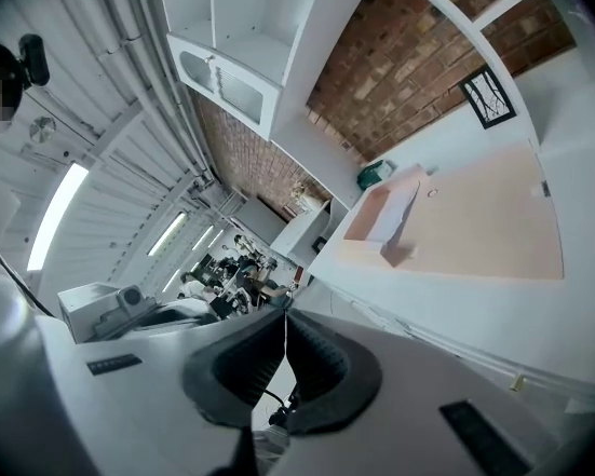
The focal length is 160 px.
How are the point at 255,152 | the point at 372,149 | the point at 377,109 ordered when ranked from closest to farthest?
the point at 377,109, the point at 372,149, the point at 255,152

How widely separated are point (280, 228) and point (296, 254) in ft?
5.161

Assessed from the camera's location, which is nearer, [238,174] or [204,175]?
[238,174]

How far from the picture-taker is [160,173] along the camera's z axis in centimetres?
209.9

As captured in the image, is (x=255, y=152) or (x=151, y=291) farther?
(x=151, y=291)

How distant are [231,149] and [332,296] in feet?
6.911

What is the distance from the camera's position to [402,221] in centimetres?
40.0

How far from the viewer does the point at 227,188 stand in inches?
152.93

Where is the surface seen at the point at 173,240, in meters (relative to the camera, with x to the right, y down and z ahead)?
(-3.416, 0.077, 3.826)

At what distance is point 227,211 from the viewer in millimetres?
3241

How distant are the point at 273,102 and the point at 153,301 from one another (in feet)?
1.999

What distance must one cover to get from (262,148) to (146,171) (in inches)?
78.22

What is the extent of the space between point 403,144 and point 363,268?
20.70 inches

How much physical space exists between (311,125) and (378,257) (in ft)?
2.391

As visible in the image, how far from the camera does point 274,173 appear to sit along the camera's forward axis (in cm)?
165.9

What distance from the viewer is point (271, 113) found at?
19.67 inches

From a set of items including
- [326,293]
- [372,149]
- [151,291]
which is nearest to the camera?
[372,149]

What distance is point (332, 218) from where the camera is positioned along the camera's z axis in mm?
1272

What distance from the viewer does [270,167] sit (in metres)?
1.626

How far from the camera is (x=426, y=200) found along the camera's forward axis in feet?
1.204

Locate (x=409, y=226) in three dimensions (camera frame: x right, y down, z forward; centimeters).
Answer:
(28.2, -2.8, 36.8)

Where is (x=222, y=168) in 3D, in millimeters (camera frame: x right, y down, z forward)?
(-1388, -1296, 2740)

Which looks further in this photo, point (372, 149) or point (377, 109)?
point (372, 149)
